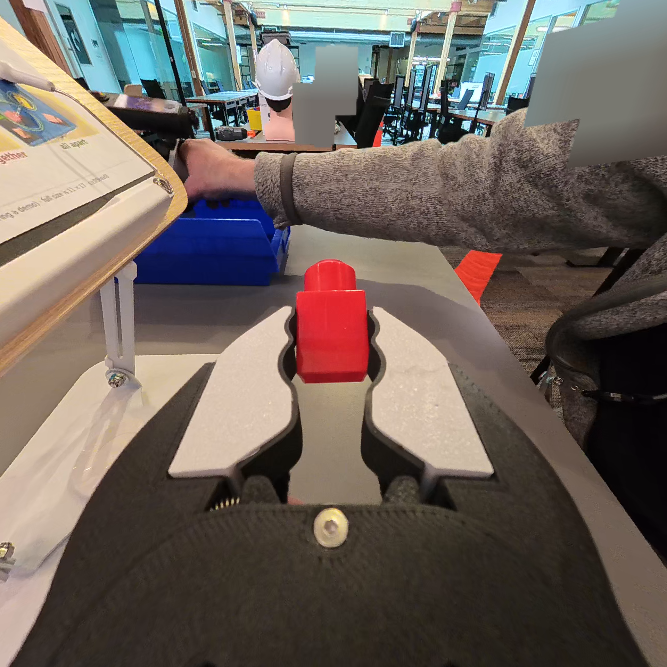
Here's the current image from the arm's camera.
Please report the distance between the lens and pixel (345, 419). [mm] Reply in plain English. Close to 255 mm.
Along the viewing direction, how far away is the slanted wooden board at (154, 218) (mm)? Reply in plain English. Estimated at 171 mm.
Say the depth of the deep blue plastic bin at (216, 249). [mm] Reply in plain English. 369 mm from the camera.
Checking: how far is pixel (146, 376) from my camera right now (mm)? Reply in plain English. It's roughly 283 mm from the lens.
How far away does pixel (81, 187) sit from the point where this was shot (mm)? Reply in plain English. The camera is 155 mm from pixel (81, 187).
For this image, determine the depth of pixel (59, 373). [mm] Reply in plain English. The depth is 287 mm.
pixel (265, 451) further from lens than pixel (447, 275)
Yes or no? no
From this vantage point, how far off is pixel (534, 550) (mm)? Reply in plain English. Close to 50 mm.
